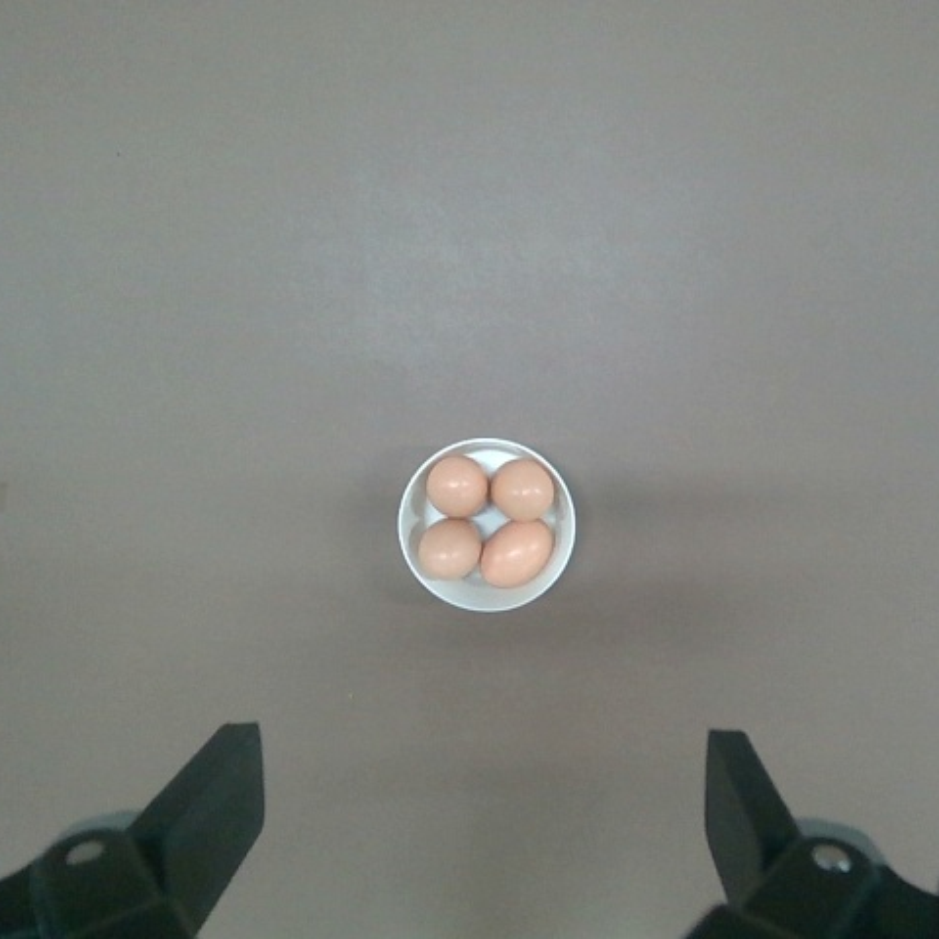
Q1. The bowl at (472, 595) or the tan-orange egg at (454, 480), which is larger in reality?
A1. bowl

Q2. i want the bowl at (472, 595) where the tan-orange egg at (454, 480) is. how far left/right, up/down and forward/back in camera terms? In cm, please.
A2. left 0.9, up 8.0 and back 2.3

